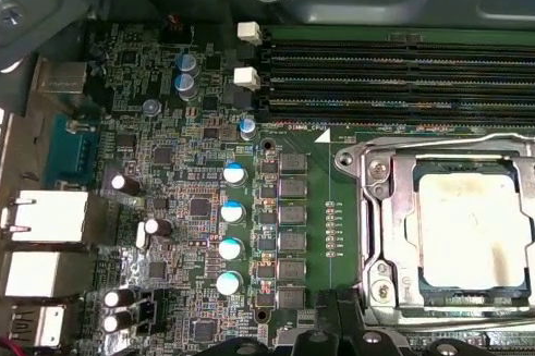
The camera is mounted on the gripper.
Input: Planning a pinch grasp on the cpu: how wide is it, in cm? Answer in JSON.
Output: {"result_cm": 4.5}
Input: Find the distance between the green motherboard and the camera. Answer in cm. Answer in JSON.
Output: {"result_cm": 18.1}
